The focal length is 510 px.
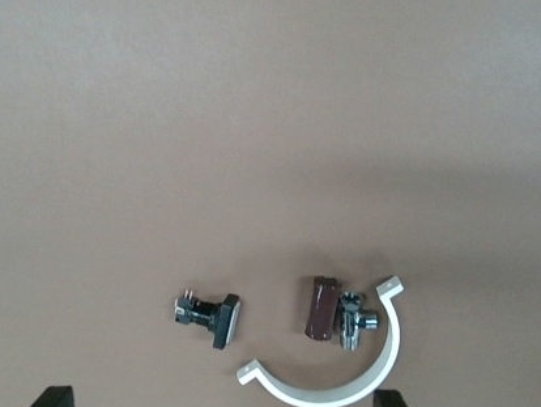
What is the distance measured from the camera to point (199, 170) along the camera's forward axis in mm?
505

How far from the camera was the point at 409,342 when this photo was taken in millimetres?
547

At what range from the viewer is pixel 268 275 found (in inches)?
20.80

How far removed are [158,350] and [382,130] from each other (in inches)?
12.98

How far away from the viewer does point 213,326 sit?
515 millimetres

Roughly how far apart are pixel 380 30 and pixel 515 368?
15.28 inches

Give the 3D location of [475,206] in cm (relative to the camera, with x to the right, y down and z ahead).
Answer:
(20.6, 0.3, 51.7)

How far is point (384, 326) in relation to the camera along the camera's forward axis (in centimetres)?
54.2

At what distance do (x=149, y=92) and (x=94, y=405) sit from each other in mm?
352

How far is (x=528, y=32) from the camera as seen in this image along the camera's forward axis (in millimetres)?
484

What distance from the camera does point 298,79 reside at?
48.8cm

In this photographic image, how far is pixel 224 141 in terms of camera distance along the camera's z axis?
499 millimetres

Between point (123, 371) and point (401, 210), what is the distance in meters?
0.347

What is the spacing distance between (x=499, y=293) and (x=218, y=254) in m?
0.300

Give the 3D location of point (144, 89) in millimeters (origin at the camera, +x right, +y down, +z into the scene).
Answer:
(-121, -109, 487)

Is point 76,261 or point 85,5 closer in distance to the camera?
point 85,5

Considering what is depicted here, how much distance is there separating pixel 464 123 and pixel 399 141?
0.213 feet

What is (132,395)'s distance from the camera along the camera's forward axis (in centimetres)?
55.5

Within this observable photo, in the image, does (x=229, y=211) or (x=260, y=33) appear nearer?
(x=260, y=33)

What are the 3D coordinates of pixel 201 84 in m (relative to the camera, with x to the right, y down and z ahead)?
(-0.066, -0.113, 0.488)

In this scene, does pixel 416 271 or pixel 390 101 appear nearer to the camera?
pixel 390 101
